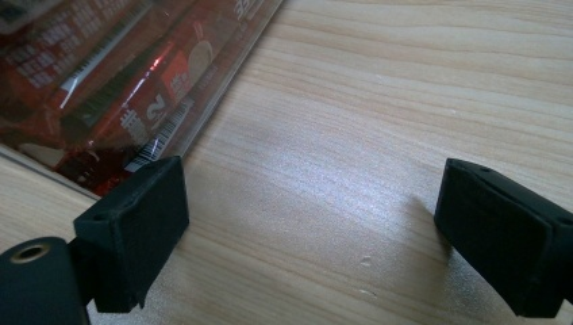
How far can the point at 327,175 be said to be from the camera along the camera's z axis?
13.4 cm

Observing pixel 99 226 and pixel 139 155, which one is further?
pixel 139 155

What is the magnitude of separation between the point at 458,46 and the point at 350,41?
0.192ft

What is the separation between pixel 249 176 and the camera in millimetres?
136

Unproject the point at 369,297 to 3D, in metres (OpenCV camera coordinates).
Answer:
(0.032, 0.052, 0.112)

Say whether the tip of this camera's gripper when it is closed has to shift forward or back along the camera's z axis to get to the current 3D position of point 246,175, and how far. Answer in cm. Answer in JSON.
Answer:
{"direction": "forward", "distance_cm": 2.5}

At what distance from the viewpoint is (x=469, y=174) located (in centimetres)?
8.4

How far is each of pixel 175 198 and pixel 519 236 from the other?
91 mm

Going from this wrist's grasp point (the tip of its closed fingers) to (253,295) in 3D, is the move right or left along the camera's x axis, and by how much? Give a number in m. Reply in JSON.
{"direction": "left", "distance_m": 0.022}

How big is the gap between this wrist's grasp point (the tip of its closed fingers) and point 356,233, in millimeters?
32

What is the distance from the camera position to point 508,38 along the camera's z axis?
16.0 cm

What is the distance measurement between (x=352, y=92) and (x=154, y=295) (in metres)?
0.129

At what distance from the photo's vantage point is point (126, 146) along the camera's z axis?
11.5 cm

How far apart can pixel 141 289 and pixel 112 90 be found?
0.077 metres

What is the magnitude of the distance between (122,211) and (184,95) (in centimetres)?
8.3

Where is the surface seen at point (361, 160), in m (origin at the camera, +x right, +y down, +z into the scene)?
(0.035, -0.001, 0.135)

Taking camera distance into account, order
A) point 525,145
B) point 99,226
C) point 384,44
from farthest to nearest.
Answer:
1. point 384,44
2. point 525,145
3. point 99,226

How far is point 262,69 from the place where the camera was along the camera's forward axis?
0.162 meters

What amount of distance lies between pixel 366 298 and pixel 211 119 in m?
0.109

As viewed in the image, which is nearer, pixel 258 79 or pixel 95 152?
pixel 95 152

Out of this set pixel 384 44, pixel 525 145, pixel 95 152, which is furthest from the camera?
pixel 384 44

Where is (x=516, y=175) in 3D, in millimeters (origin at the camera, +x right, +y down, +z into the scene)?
(101, 6, 127)

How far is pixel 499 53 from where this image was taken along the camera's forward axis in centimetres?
15.6

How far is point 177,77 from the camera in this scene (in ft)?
0.426

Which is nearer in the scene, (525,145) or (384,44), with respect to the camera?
(525,145)

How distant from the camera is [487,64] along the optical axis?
153 mm

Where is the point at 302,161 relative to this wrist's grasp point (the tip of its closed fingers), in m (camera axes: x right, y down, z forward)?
(-0.001, -0.007, 0.025)
